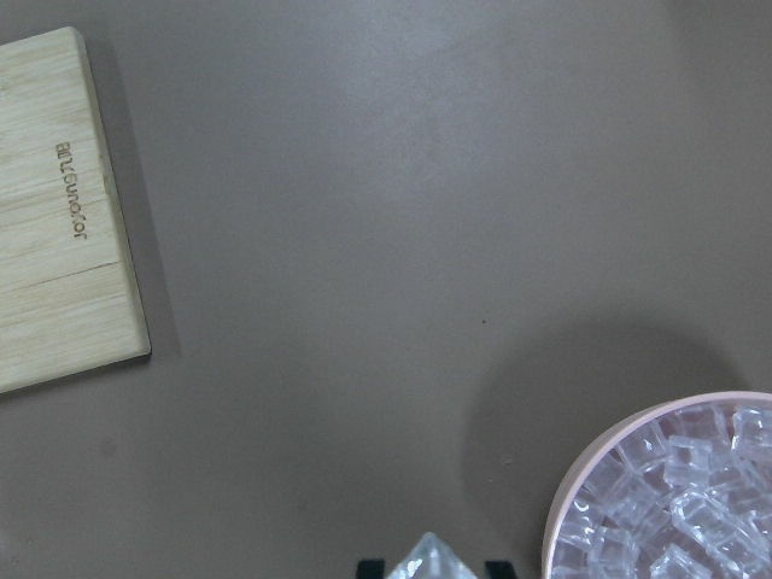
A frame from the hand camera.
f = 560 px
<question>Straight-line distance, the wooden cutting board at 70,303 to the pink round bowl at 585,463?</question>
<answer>Approximately 0.336 m.</answer>
